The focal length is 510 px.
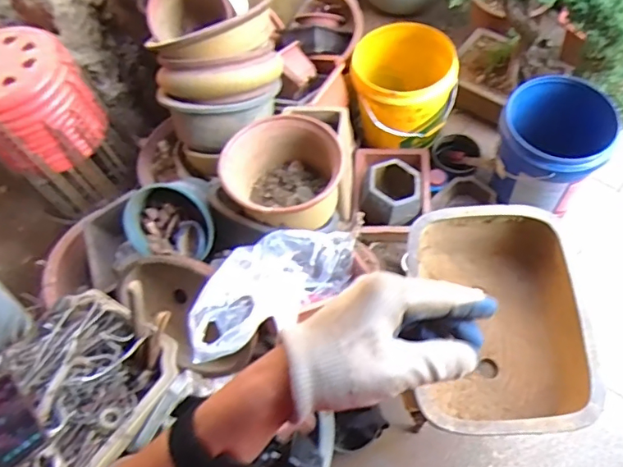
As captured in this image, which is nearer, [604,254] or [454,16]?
[604,254]

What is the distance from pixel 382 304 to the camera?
31.1cm

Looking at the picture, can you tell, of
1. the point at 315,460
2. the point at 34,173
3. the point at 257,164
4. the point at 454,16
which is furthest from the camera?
the point at 454,16

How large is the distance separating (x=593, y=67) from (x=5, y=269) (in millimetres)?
1969

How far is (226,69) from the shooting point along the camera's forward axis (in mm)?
1187

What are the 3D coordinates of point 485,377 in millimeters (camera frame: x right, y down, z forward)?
(375, 311, 1048)

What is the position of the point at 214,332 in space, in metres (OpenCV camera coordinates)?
(-0.172, 0.181, 0.942)

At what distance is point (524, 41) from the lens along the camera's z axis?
1.502m

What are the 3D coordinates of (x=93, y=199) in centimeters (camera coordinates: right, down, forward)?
(-63.0, -9.8, 159.3)

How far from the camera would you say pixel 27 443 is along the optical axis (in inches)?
34.27

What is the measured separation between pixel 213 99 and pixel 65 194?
1.788 feet

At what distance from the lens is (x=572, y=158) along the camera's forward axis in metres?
1.219

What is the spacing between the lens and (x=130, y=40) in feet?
5.327

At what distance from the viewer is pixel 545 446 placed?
4.017ft

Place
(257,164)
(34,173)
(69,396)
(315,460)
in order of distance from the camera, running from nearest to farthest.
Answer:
(315,460), (69,396), (257,164), (34,173)

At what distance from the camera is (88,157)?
52.91 inches

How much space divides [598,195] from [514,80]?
456mm

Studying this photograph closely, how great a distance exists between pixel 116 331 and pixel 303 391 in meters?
0.813

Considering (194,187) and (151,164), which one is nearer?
(194,187)

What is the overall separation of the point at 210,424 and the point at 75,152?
1144 millimetres

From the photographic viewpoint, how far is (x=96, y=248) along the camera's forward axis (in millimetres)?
1290

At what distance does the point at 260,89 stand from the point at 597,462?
124.8cm

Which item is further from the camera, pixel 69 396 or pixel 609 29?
pixel 609 29
